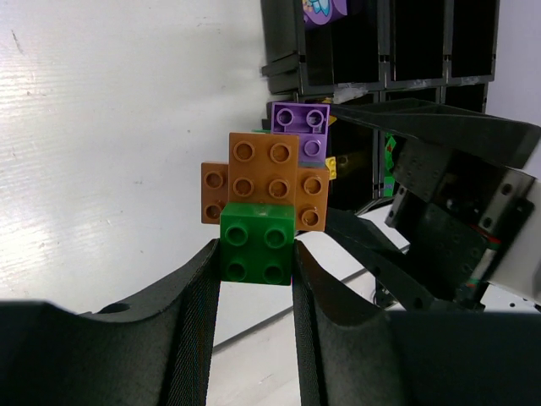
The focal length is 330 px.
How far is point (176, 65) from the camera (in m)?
0.338
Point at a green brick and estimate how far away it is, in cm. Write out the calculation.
Location: (256, 232)
Edge pixels: (253, 283), (258, 203)
Size in the image = sqrt((258 - 253)^2 + (283 - 203)^2) = 80 px
True size ≈ 3.4 cm
Depth = focal length * true size / size in the image = 330 * 3.4 / 80 = 14.0 cm
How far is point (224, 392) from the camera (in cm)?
46.2
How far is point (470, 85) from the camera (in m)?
0.508
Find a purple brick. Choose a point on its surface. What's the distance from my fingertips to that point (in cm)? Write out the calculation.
Where the fingertips would meet: pixel (256, 244), depth ≈ 14.9 cm
Purple brick: pixel (292, 117), depth ≈ 17.7 cm
Forward = object depth - fingertip depth = 17.7 - 14.9 = 2.8 cm
Right of the fingertips ≈ 1.8 cm
Down from the fingertips ≈ -6.4 cm
Distance = sqrt(forward^2 + right^2 + down^2) = sqrt(2.8^2 + 1.8^2 + (-6.4)^2) = 7.2 cm
